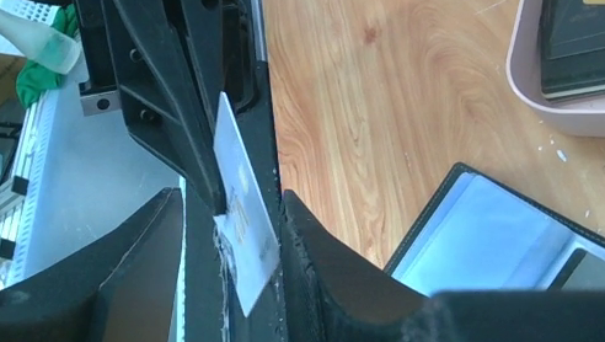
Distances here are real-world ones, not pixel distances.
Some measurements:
Straight-line distance, the point at x=367, y=48 to the point at x=277, y=338: 0.252 m.
Straight-line distance, the point at x=110, y=132 to the point at x=251, y=233: 0.596 m.
Straight-line distance, the point at x=330, y=208 to the point at x=354, y=148: 0.053 m.
